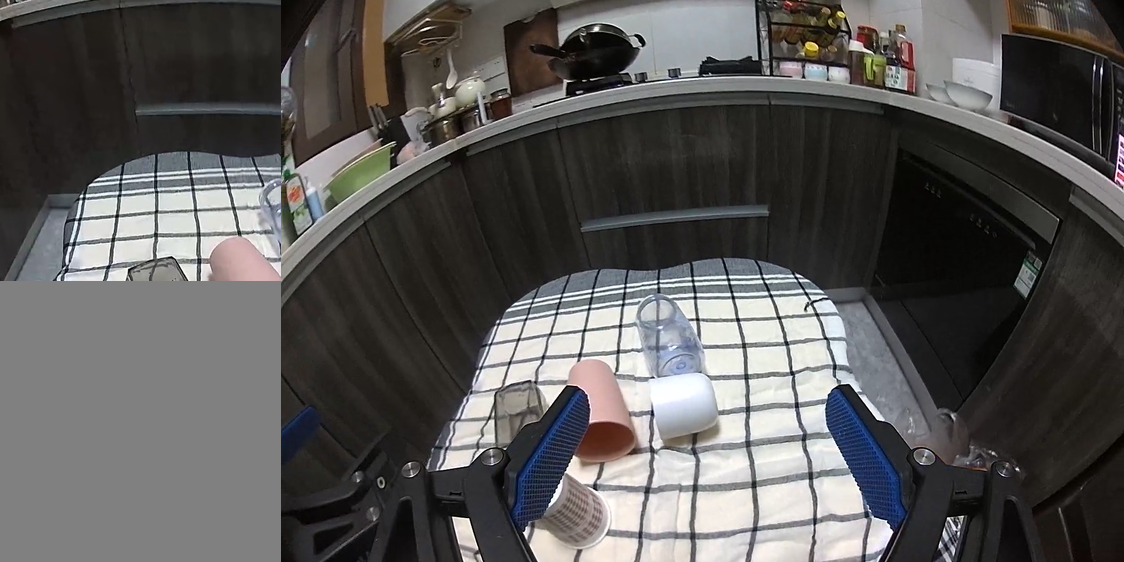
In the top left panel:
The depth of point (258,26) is 85.0 cm.
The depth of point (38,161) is 118.3 cm.
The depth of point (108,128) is 108.0 cm.
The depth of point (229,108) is 98.2 cm.
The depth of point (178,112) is 101.5 cm.
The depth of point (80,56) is 96.9 cm.
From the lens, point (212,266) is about 35.1 cm away.
